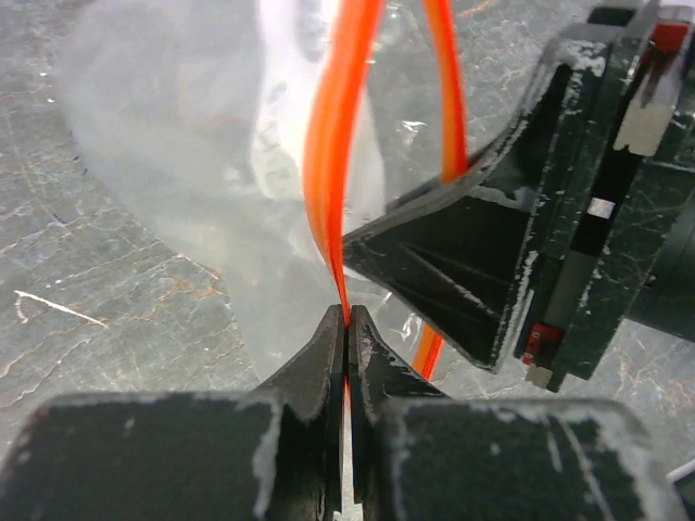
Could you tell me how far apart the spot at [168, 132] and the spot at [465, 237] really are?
Roughly 31.8 centimeters.
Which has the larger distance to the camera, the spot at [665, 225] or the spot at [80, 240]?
The spot at [80, 240], by depth.
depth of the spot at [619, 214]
About 9.2 centimeters.
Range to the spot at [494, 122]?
About 46.0 centimeters from the camera.
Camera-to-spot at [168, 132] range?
Approximately 36.4 centimeters.
